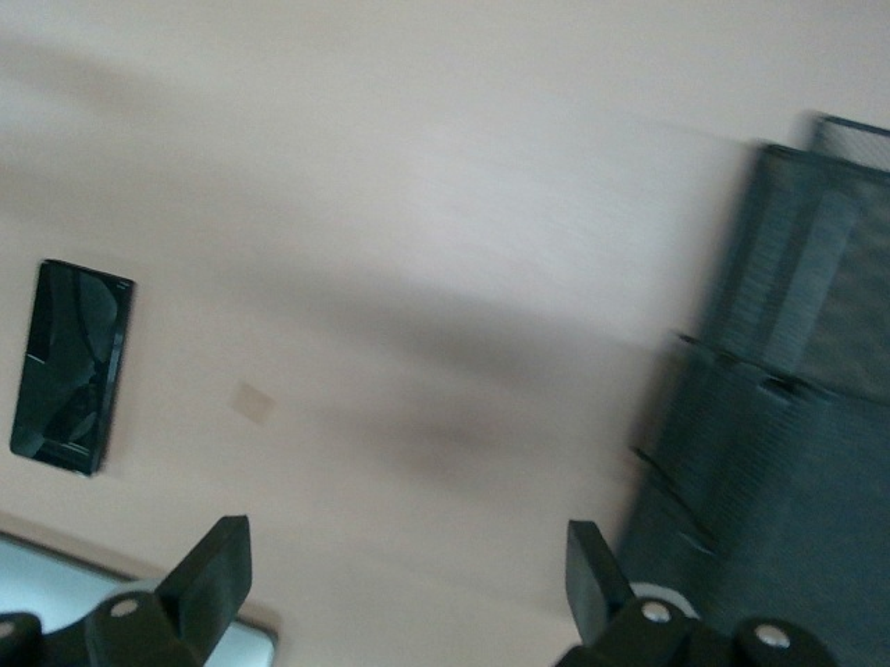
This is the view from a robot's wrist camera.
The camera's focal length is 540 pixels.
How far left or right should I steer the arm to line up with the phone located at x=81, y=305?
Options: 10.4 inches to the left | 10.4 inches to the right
10.4 inches to the left

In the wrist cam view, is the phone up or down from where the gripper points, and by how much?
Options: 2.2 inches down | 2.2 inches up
2.2 inches up

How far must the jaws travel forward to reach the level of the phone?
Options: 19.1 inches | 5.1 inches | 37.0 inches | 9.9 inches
9.9 inches

